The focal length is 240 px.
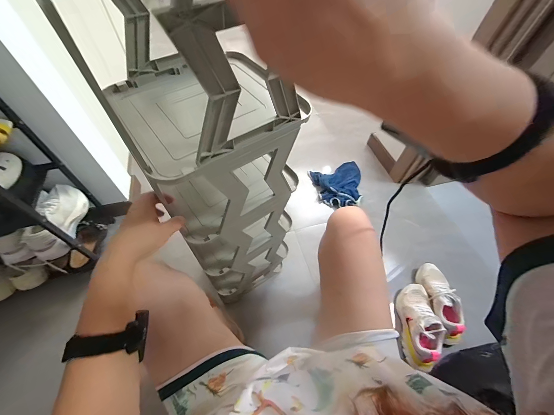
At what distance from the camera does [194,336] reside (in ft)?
1.47

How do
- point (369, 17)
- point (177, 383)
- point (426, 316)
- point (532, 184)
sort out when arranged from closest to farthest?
point (369, 17) < point (532, 184) < point (177, 383) < point (426, 316)

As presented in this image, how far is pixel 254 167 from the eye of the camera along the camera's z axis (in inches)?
20.93

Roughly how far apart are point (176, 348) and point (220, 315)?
0.979 feet

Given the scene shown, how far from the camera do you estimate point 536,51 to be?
73.3cm

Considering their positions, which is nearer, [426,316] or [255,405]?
[255,405]

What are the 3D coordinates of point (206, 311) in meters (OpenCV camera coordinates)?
(-0.141, 0.208, 0.484)

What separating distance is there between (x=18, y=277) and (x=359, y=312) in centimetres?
105.6

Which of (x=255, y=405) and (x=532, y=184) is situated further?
(x=255, y=405)

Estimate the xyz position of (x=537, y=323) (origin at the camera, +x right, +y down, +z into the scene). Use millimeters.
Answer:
(195, 87, 181)

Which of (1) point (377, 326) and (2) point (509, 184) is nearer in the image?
(2) point (509, 184)

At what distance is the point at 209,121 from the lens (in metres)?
0.26

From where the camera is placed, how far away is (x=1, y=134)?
57.1cm

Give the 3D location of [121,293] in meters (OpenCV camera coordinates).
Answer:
(-0.205, 0.114, 0.321)

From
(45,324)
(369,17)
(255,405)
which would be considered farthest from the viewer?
(45,324)

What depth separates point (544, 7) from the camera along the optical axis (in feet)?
2.10

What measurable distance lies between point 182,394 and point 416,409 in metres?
0.36

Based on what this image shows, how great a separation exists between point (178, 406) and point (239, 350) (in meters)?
0.14

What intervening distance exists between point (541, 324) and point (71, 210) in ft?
3.40

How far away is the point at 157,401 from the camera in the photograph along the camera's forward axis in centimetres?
40.4

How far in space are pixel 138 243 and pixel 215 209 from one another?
156 mm

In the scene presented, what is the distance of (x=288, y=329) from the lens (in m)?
0.86

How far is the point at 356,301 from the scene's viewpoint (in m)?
0.48
